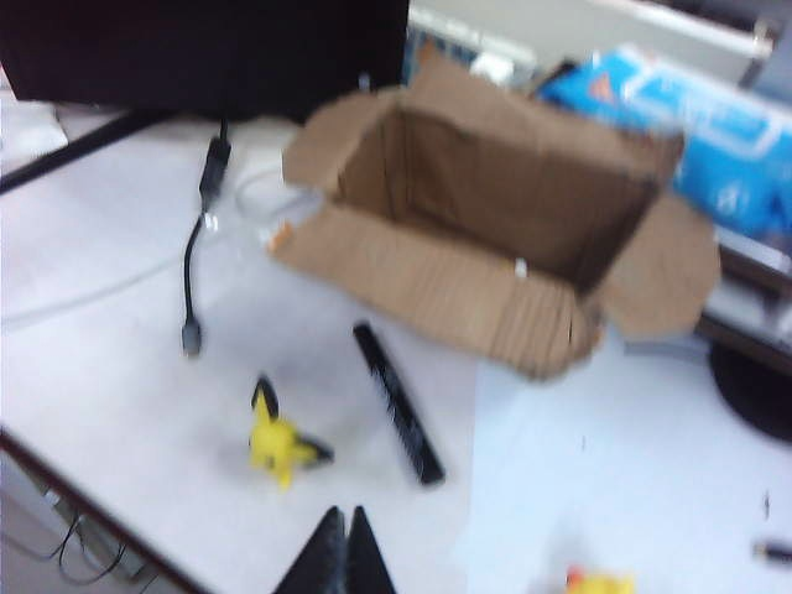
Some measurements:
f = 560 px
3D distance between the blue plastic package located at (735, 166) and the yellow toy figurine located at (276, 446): 36.4 centimetres
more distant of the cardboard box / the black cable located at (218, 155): The black cable
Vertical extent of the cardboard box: 16.5 centimetres
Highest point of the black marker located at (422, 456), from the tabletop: 1.5 centimetres
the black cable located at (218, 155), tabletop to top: 2.1 centimetres
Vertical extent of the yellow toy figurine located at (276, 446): 6.5 centimetres
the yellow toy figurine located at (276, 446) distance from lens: 33.4 centimetres
